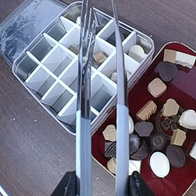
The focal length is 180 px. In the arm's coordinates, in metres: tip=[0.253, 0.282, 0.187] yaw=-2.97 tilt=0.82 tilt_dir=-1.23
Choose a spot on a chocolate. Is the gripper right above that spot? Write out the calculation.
Chocolate: at (158, 141)
Spot straight below the gripper: (102, 179)
Offset right in the image ≈ 0.053 m
Offset up in the image ≈ 0.027 m
Image right, in the arm's axes = (cos(yaw), sin(yaw)) = (cos(-2.97), sin(-2.97)) = (-0.985, -0.171)
Image up, in the arm's axes = (-sin(yaw), cos(yaw)) = (0.171, -0.985)
Move = offset right × image right + offset up × image up = 0.053 × (-0.985, -0.171) + 0.027 × (0.171, -0.985) = (-0.048, -0.036) m
Goal = tip + move = (0.253, 0.282) + (-0.048, -0.036) = (0.205, 0.246) m
Length of the move = √((-0.048)² + (-0.036)²) = 0.060 m
Lined up (within 0.02 m)? 0.060 ≥ 0.02, so no
